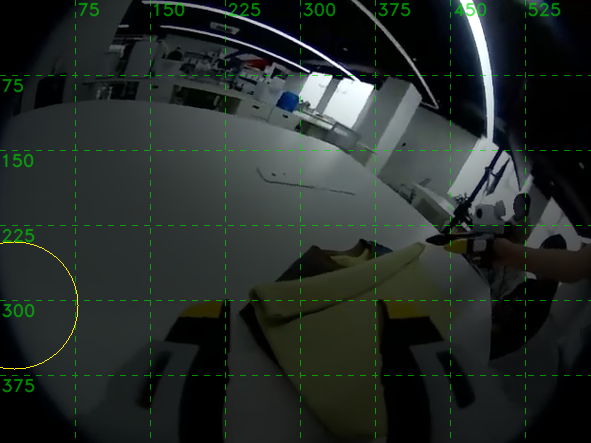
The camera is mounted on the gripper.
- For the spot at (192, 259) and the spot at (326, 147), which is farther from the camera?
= spot at (326, 147)
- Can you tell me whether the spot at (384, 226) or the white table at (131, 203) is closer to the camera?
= white table at (131, 203)
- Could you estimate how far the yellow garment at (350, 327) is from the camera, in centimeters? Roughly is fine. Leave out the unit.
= 18
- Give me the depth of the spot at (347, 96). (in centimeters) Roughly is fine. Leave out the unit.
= 517
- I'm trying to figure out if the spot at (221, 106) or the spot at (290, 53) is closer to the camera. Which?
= spot at (221, 106)
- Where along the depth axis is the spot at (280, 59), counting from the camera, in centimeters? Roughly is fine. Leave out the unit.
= 508
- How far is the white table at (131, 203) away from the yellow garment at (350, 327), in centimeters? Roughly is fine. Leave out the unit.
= 29
